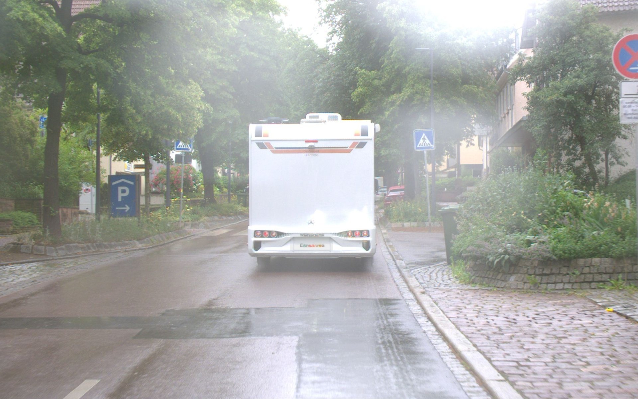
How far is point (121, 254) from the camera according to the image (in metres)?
26.3

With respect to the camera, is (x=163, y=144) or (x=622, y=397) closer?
(x=622, y=397)

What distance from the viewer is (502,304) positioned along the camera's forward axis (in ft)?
45.9

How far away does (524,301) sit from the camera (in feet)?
46.8

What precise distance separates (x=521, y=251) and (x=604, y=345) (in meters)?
5.31

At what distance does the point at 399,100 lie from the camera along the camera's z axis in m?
42.8

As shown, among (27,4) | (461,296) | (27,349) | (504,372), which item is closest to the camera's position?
(504,372)

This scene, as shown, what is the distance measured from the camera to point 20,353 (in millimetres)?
10545

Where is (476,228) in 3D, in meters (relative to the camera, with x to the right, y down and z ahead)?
(2.62, 0.54, 18.72)

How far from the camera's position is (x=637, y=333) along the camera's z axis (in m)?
11.3

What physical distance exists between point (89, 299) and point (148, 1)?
12490mm

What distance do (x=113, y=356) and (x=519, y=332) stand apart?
4.14m

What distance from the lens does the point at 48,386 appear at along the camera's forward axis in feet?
28.6

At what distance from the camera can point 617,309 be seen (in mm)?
12917

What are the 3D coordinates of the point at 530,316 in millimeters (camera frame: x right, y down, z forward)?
(2385, 1347, 12740)

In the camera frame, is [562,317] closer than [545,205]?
Yes

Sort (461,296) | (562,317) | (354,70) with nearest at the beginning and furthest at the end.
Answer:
(562,317)
(461,296)
(354,70)

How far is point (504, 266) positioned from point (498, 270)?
277 millimetres

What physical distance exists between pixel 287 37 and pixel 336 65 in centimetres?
626

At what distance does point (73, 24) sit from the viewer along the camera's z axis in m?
25.9

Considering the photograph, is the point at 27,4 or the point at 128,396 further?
the point at 27,4

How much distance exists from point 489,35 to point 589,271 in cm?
3162

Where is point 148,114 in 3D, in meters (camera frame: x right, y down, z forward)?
(-5.00, -2.38, 33.74)
